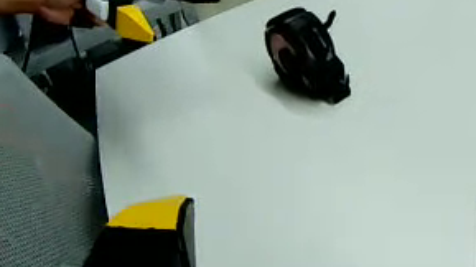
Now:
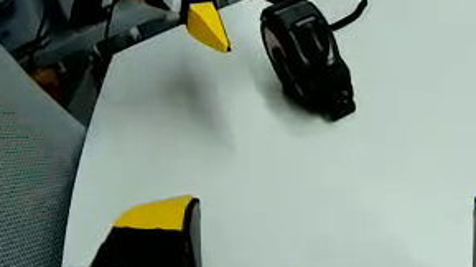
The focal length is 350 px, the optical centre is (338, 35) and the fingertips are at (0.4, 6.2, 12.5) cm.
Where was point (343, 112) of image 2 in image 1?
[340, 102]
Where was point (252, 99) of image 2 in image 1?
[259, 95]
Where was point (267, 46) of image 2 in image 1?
[271, 49]
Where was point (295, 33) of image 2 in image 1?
[304, 36]
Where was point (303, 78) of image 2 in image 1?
[310, 72]
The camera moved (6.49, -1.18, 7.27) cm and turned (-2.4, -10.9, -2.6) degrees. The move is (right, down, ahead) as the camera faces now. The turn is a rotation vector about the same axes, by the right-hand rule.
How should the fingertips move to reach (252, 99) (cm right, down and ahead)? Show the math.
Match in image 1: (259, 95)
Lens distortion: small
Corrected for the turn = (259, 95) rotated by (2.4, 10.9, 2.6) degrees = (325, 77)
Shift in x = 325 - 252 = 73 px
Pixels from centre = 325 - 338 = -13 px
Depth = (focal length * move right - pixels from centre * move ahead) / shift = (350 * 6.49 - (-13) * 7.27) / 73 = (2271.5 - (-94.51)) / 73 = 2366.01 / 73 = 32.4 cm
Right of the camera ≈ -8.2 cm
Down from the camera ≈ 6.1 cm
Offset = (right, down, depth) - fingertips = (-8.2, 6.1, 32.4) - (0.4, 6.2, 12.5) = (-8.6, -0.1, 19.9) cm
Between the fingers? no
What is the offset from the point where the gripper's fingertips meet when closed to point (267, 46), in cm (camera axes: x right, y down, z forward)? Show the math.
Match in image 1: (271, 49)
Lens distortion: small
Corrected for the turn = (271, 49) rotated by (2.4, 10.9, 2.6) degrees = (338, 33)
Shift in x = 338 - 267 = 71 px
Pixels from centre = 338 - 338 = 0 px
Depth = (focal length * move right - pixels from centre * move ahead) / shift = (350 * 6.49 - 0 * 7.27) / 71 = (2271.5 - 0) / 71 = 2271.5 / 71 = 32.0 cm
Right of the camera = (x - centre x) * depth / focal length = (267 - 338) * 32.0 / 350 = -6.5 cm
Down from the camera = (y - centre y) * depth / focal length = (46 - 35) * 32.0 / 350 = 1.0 cm
Offset = (right, down, depth) - fingertips = (-6.5, 1.0, 32.0) - (0.4, 6.2, 12.5) = (-6.9, -5.2, 19.5) cm
Between the fingers? no
